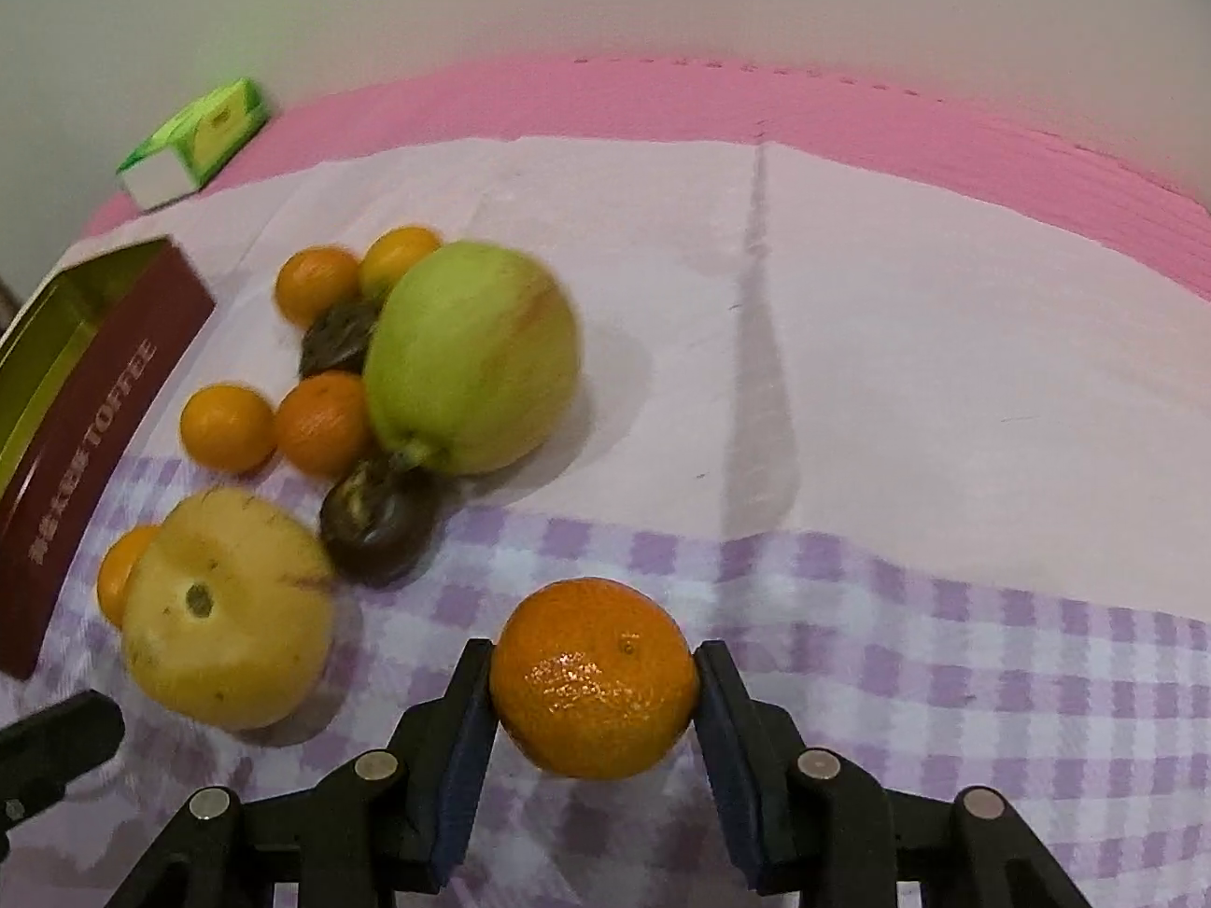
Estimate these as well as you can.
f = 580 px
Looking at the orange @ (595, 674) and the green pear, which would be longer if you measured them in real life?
green pear
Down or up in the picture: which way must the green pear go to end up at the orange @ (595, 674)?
down
